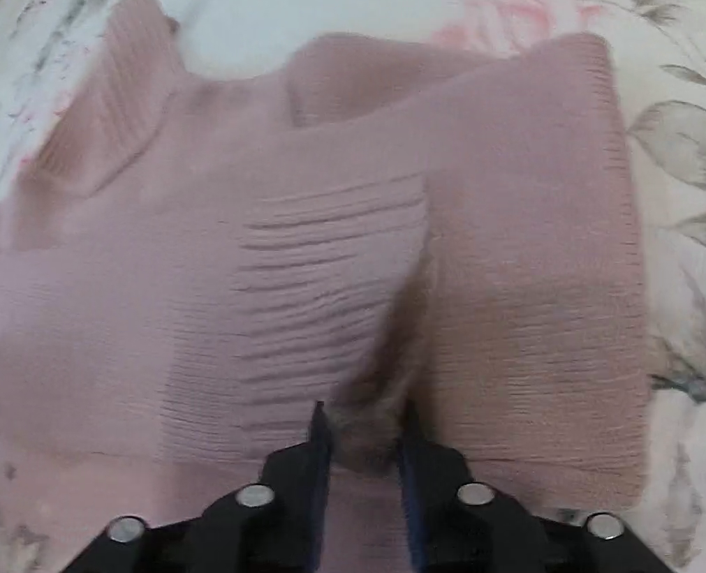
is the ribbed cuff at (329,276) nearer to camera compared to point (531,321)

No.

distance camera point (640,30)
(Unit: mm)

It's 123 millimeters away.

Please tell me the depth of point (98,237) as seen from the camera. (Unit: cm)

I'd say 19.8 centimeters.

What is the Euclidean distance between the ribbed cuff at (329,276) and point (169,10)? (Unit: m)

Somewhere around 0.286 meters.

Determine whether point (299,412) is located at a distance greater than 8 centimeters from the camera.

Yes.

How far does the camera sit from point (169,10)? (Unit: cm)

Estimated at 26.4 centimeters.

